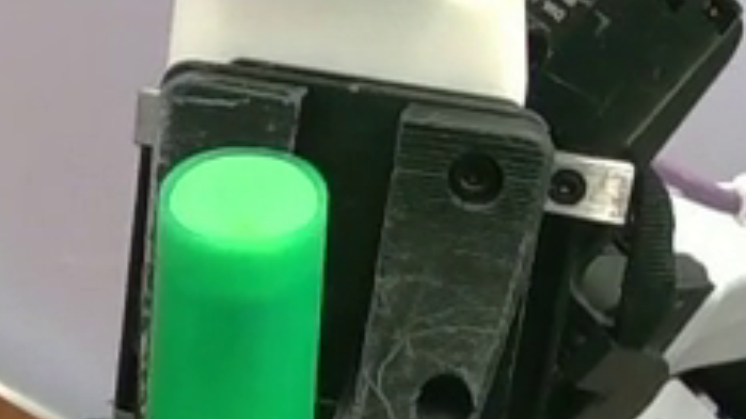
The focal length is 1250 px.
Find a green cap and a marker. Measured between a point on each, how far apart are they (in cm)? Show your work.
Green cap: at (238, 212), depth ≈ 10.9 cm
Marker: at (238, 276), depth ≈ 10.7 cm
Gap in the image plane ≈ 0.6 cm
Depth gap = 10.9 - 10.7 = 0.2 cm
Total distance = sqrt(gap in the image plane^2 + depth gap^2) = sqrt(0.6^2 + 0.2^2) = 0.6 cm
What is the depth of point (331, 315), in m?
0.192
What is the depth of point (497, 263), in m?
0.180
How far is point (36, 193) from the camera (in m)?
0.852
